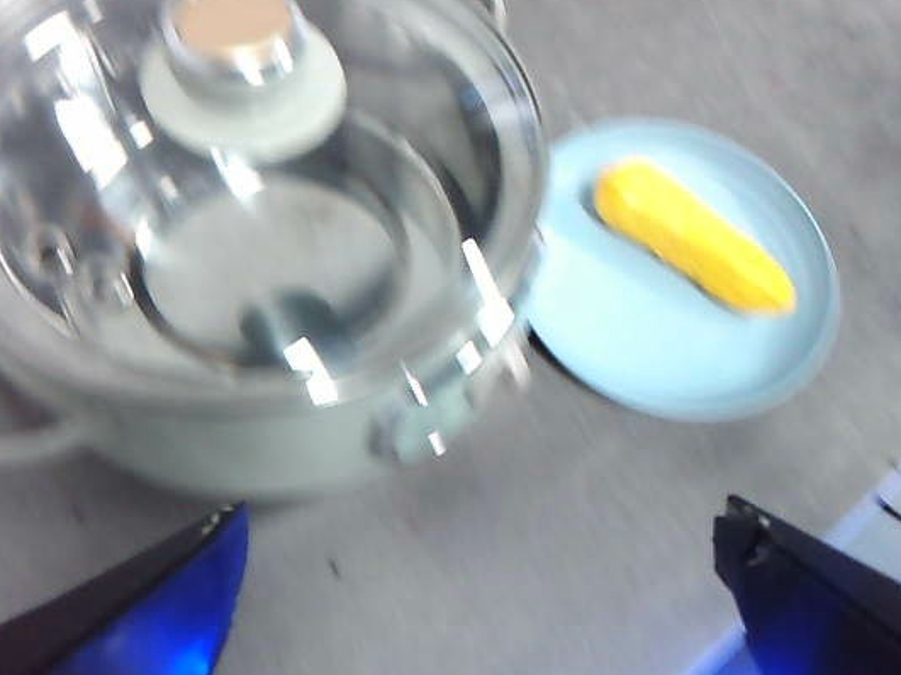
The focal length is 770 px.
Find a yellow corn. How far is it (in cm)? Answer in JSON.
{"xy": [640, 199], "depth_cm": 44.5}
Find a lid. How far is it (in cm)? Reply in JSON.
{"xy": [275, 262], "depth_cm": 40.8}
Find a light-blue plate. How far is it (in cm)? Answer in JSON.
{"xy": [615, 312], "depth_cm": 44.7}
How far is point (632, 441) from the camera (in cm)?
42.3
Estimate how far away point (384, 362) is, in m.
0.276
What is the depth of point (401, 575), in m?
0.379
